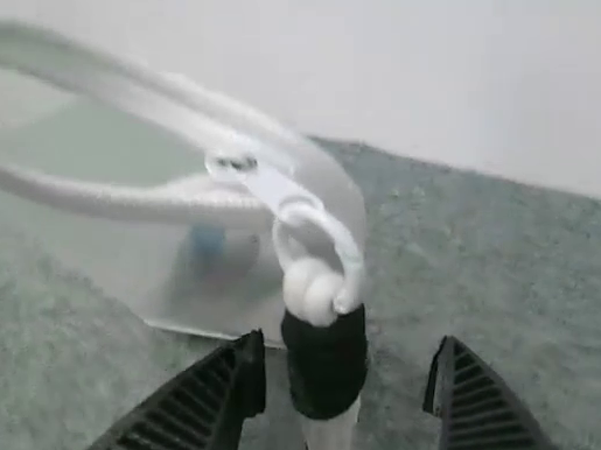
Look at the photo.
line length the spot at x=481, y=75 to the spot at x=538, y=302 (centimeters)	18
point-to-point distance the spot at x=423, y=315–the spot at x=509, y=180 (centimeters)	16
extra depth of the spot at x=481, y=75 over the spot at x=423, y=315 (centimeters)	9
